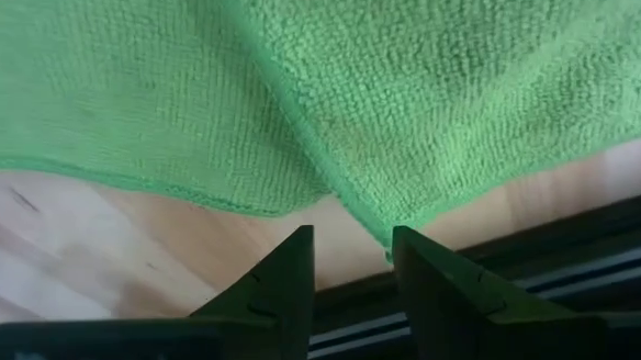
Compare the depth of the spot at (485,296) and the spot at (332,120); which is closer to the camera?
spot at (485,296)
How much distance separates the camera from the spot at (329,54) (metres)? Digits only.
0.089
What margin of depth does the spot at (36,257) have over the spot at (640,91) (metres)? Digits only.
0.046
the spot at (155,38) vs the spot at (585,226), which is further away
spot at (585,226)
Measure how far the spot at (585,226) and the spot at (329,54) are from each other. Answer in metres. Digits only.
0.122
